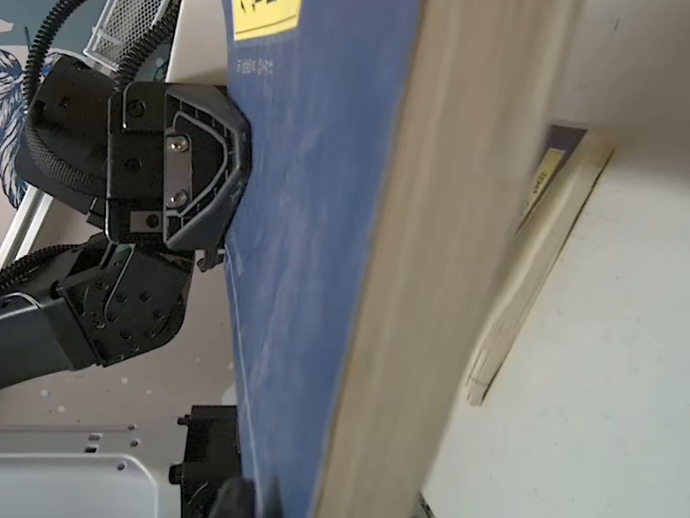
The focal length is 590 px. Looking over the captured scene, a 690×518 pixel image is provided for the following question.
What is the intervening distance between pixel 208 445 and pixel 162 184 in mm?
236

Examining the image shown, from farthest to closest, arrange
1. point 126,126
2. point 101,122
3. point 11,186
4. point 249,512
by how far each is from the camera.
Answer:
1. point 11,186
2. point 101,122
3. point 126,126
4. point 249,512

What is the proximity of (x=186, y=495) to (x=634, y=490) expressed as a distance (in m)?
0.269

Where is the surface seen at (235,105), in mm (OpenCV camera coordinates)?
(-42, -55, 218)

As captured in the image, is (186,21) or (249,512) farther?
(186,21)

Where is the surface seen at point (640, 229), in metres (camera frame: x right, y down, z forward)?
(0.164, -0.018, 0.348)

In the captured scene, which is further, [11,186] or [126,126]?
[11,186]

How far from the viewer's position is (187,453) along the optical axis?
17.07 inches

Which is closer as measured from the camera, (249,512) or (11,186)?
(249,512)

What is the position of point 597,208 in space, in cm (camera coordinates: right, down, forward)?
(15.6, -3.2, 38.3)

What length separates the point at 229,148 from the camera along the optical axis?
0.699 ft

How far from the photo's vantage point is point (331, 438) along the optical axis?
66mm

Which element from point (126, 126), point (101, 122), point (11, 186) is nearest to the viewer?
point (126, 126)

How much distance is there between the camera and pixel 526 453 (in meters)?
0.375

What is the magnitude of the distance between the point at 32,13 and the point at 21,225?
9.07 inches

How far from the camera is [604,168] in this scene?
1.280 ft

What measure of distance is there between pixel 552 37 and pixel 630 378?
309 mm

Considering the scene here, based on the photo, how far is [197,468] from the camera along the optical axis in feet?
1.389

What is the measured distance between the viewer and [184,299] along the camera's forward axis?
0.352 metres

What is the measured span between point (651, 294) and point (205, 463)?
29.7 centimetres

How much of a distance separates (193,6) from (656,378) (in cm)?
27.6

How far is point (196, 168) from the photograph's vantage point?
0.241m

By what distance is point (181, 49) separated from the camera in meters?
0.261
